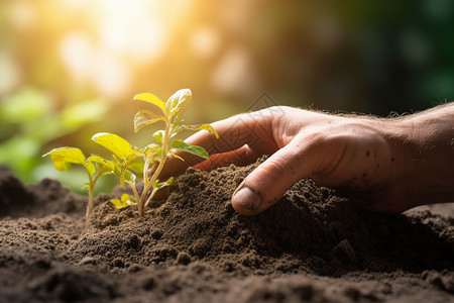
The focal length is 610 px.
Question: Could you estimate how far the plant leaf @ (198, 128) is from the camera, in metres? No need to be exact.
Answer: about 0.51 m

Question: Guess how far pixel (345, 206) is from the lens. Report lengths in metres. No need to be exact.
Answer: about 0.53 m

Question: Of pixel (101, 248) and pixel (401, 167), which lies nearer to the camera?
Answer: pixel (101, 248)

